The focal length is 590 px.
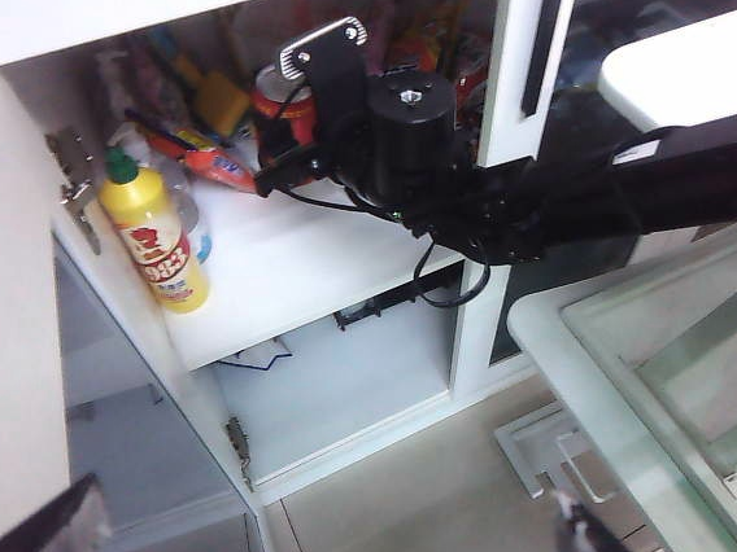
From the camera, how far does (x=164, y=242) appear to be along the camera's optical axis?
0.636m

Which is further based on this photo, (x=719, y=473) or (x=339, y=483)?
(x=339, y=483)

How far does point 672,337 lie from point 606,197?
0.544m

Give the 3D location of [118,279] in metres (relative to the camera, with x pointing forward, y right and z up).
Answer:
(0.528, -0.220, -0.003)

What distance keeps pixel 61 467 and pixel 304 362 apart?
2.944 feet

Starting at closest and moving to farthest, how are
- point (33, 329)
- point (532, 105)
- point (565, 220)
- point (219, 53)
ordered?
point (33, 329)
point (565, 220)
point (532, 105)
point (219, 53)

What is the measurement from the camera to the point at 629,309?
2.755 feet

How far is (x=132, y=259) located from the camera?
0.653 meters

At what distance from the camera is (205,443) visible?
0.735 meters

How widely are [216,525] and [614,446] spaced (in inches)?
27.63

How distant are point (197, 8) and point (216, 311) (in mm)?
418

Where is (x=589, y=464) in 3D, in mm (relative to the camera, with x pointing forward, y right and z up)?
(1089, 410, -349)

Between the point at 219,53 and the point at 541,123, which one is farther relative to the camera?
the point at 219,53

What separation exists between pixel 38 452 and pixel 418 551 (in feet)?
2.958

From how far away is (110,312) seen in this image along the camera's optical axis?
0.475m

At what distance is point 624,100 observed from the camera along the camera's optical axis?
19.47 inches

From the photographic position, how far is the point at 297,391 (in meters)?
1.118

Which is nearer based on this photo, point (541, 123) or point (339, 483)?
point (541, 123)

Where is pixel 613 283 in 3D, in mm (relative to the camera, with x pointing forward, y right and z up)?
(868, 364, -11)

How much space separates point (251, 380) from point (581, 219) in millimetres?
875

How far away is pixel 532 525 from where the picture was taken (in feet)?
3.399

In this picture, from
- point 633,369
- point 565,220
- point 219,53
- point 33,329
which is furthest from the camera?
point 219,53

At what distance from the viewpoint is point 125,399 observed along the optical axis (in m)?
0.589
